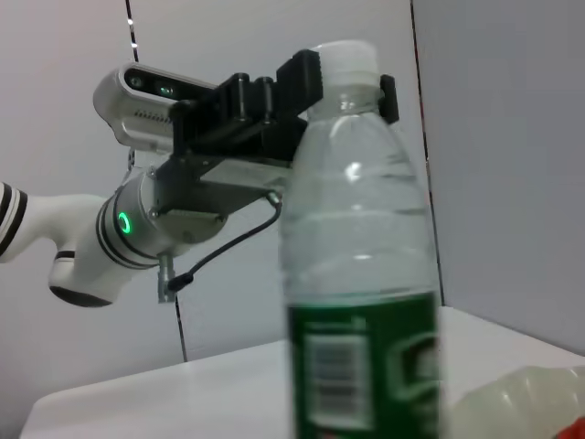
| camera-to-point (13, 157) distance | 28.3 in. |
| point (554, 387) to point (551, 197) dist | 9.9 in. |
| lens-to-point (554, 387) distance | 17.9 in. |
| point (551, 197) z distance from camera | 24.8 in. |
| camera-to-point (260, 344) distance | 32.3 in. |
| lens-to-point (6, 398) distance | 28.7 in. |
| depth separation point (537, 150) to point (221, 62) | 5.4 in. |
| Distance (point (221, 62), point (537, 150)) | 16.9 in. |
